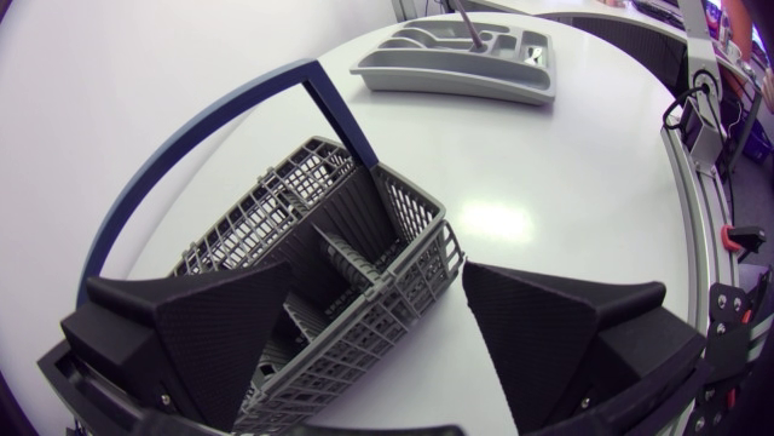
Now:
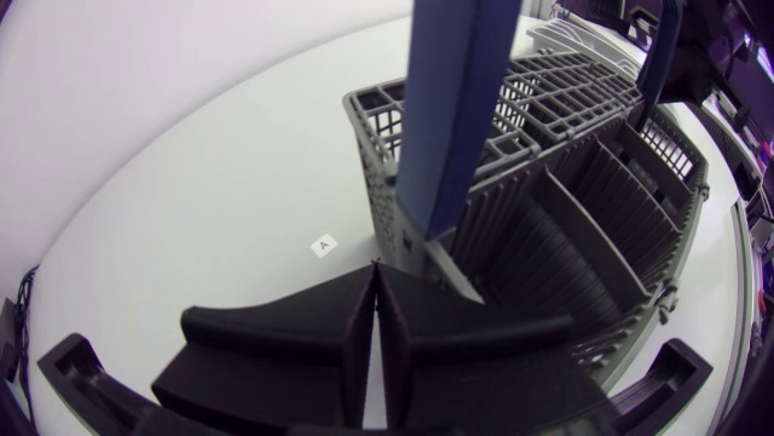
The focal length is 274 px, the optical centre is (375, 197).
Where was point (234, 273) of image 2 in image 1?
hidden
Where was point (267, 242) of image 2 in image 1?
hidden
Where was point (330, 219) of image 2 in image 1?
hidden
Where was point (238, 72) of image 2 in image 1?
[158, 209]
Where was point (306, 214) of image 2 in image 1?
hidden
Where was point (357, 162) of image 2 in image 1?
hidden
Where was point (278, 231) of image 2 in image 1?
hidden
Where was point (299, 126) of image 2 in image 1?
hidden
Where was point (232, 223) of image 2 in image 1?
hidden
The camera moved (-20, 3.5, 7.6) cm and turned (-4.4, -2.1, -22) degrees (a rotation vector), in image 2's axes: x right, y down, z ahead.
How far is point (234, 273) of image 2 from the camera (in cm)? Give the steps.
Match in image 1: hidden, so can't triangulate
Depth by eye ~ 19.8 cm
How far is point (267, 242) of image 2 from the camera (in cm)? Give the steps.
Match in image 1: hidden, so can't triangulate
Depth by eye ~ 21.4 cm
